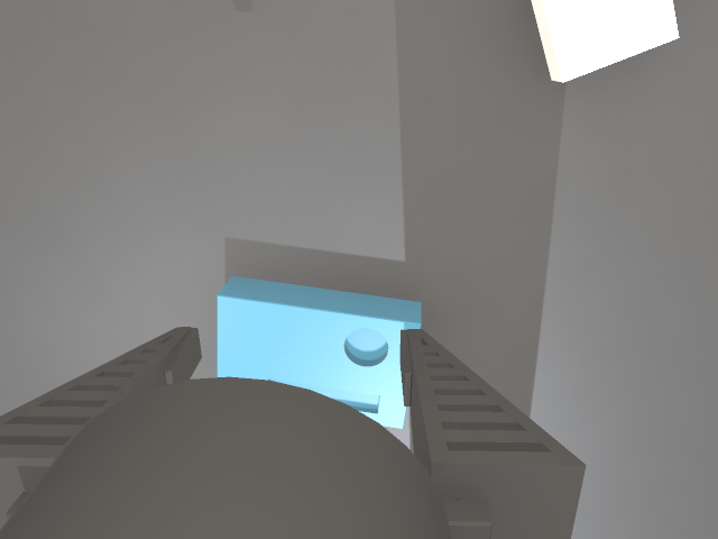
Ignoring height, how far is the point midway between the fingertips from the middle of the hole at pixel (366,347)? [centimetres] 5.0 cm.
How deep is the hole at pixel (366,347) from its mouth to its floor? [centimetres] 0.6 cm.
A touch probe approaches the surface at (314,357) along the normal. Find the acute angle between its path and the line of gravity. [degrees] 0°.
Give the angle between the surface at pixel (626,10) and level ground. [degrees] 0°.
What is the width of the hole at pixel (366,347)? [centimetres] 2.2 cm.
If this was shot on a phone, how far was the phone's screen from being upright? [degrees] 67°.
